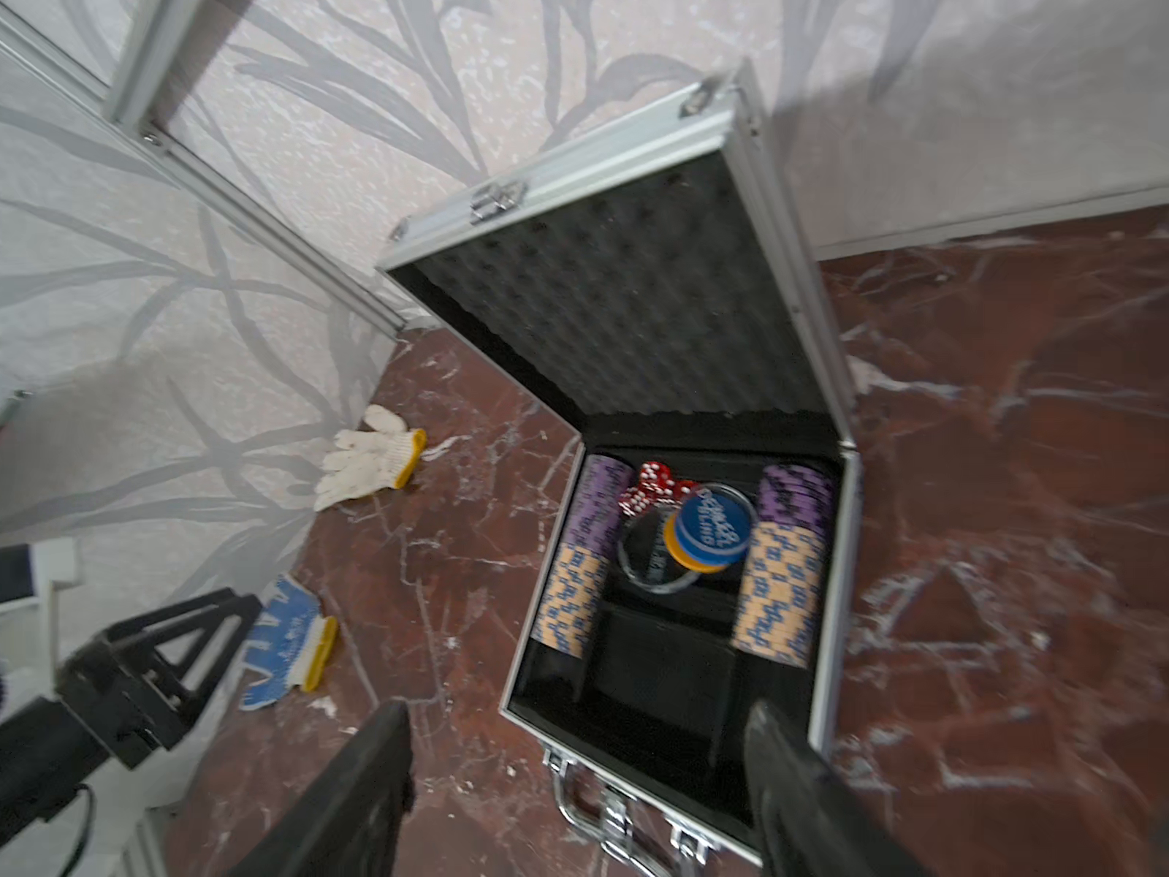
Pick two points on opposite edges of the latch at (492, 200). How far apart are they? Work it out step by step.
Physical size ~ 2.5 cm
Opposite edges: (471, 209), (527, 186)
Size in the image = sqrt((527 - 471)**2 + (209 - 186)**2) = 61 px
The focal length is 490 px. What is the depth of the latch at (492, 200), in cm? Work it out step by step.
Distance from the camera = focal length * physical size / size in the image = 490 * 2.5 / 61 = 20.1 cm
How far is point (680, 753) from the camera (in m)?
0.299
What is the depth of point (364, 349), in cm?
83.5
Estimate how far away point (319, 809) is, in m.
0.068
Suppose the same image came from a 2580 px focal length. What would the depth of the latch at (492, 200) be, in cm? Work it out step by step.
Distance from the camera = focal length * physical size / size in the image = 2580 * 2.5 / 61 = 105.7 cm
